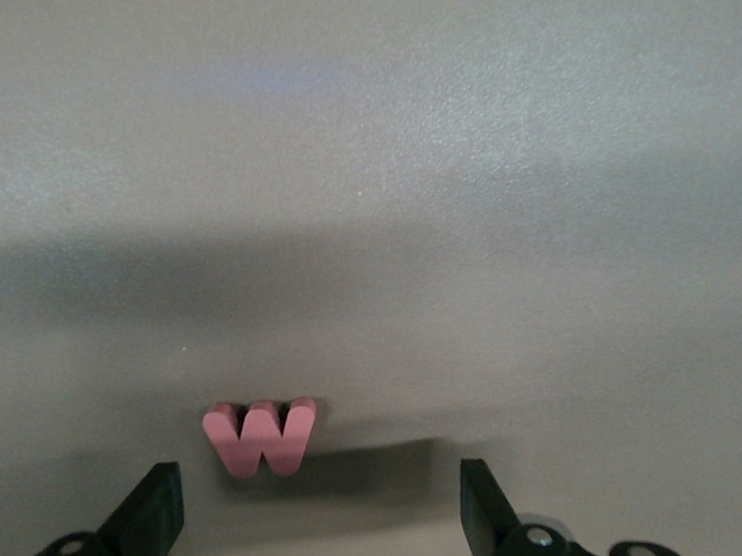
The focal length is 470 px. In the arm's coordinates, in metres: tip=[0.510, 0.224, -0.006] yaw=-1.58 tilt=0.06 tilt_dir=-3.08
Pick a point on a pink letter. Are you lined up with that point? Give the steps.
Pink letter: at (241, 449)
Spot straight below the gripper: (322, 467)
Error right in the image ≈ -0.024 m
Error up in the image ≈ 0.014 m
Image right, in the arm's axes = (cos(yaw), sin(yaw)) = (cos(-1.58), sin(-1.58)) = (-0.009, -1.000)
Image up, in the arm's axes = (-sin(yaw), cos(yaw)) = (1.000, -0.009)
Move = error right * image right + error up * image up = -0.024 * (-0.009, -1.000) + 0.014 * (1.000, -0.009) = (0.014, 0.024) m
Target = tip + move = (0.510, 0.224) + (0.014, 0.024) = (0.524, 0.248) m
Distance to move = sqrt(0.014^2 + 0.024^2) = 0.028 m
Lined up (within 0.02 m)? 0.028 >= 0.02, so no
